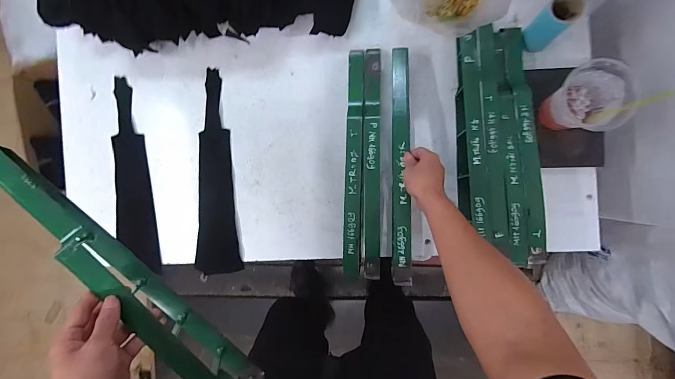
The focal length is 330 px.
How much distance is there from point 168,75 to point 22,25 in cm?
97.3

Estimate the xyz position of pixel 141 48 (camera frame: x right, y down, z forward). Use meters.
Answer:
(-0.456, -0.329, 0.770)

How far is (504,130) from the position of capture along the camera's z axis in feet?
2.052

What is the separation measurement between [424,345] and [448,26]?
0.656 meters

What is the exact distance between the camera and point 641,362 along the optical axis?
52.44 inches

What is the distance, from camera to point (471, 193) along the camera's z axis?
0.623 m

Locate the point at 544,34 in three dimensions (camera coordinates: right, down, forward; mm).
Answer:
(406, -305, 649)

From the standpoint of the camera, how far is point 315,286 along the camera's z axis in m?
1.355

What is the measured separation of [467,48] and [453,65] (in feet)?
0.161

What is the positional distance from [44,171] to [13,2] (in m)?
0.620

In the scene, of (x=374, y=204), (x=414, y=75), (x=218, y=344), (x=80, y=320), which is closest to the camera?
(x=80, y=320)

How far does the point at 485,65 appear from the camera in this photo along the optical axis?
0.641 m

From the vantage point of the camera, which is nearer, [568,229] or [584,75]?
[584,75]

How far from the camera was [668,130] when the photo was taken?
0.645 metres

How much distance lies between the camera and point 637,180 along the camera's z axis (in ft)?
2.402

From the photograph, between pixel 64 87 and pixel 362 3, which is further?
pixel 64 87

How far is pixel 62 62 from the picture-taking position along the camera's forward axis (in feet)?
2.607

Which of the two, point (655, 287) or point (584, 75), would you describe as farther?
point (655, 287)

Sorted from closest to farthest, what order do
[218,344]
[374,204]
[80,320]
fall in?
[80,320], [218,344], [374,204]

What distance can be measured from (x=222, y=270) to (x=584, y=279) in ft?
3.988

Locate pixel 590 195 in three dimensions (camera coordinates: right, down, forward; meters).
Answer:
(0.515, 0.013, 0.674)

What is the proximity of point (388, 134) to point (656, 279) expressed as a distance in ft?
2.377

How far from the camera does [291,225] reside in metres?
0.758
